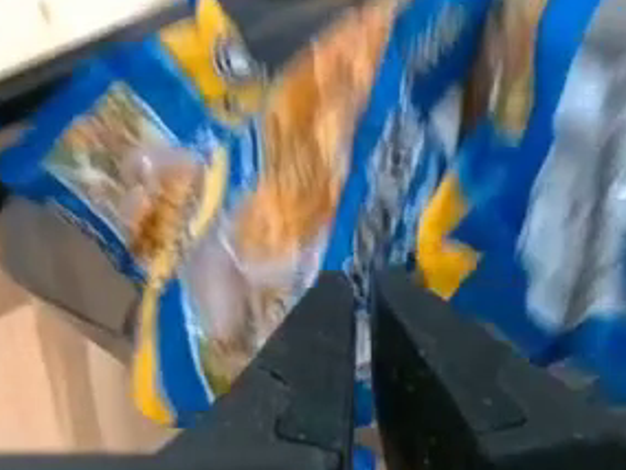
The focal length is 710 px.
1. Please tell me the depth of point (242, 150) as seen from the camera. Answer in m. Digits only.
0.188
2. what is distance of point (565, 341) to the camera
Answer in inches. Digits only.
5.9
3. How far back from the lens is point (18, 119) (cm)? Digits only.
37.0
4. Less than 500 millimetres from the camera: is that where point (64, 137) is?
Yes.
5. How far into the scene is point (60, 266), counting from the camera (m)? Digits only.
0.317
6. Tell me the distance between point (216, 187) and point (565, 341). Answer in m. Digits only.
0.095
